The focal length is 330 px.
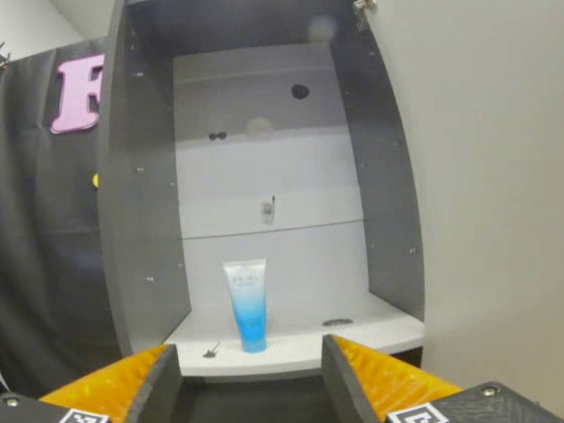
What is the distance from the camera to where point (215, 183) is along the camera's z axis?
647 millimetres

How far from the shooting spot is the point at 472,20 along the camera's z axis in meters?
0.195

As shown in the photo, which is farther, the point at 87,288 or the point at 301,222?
the point at 87,288

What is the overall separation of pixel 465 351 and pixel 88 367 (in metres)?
1.087

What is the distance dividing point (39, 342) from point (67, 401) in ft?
3.712

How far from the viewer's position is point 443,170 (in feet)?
1.016

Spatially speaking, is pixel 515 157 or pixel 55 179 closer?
pixel 515 157

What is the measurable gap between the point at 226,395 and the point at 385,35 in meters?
0.770

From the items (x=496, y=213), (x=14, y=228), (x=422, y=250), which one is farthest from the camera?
(x=14, y=228)

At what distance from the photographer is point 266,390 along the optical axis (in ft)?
1.900

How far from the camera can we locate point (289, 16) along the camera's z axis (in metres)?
0.523

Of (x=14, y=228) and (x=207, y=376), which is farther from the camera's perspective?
(x=14, y=228)

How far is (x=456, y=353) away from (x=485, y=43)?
0.341 m

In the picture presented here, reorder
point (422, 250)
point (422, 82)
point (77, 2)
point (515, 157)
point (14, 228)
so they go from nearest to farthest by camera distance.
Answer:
point (515, 157) < point (422, 82) < point (422, 250) < point (14, 228) < point (77, 2)

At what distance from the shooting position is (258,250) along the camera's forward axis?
2.095ft

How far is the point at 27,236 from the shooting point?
80.3 centimetres

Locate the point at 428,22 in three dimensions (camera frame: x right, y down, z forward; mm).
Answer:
(164, -220, 258)

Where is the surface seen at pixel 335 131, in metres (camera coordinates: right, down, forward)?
(0.119, -0.195, 0.670)

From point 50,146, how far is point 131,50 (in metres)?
0.719

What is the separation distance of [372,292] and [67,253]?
0.871 m

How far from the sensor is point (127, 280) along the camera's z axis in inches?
13.74

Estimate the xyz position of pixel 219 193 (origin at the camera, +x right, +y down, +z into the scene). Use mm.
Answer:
(-127, -41, 645)

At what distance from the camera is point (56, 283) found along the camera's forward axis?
32.19 inches
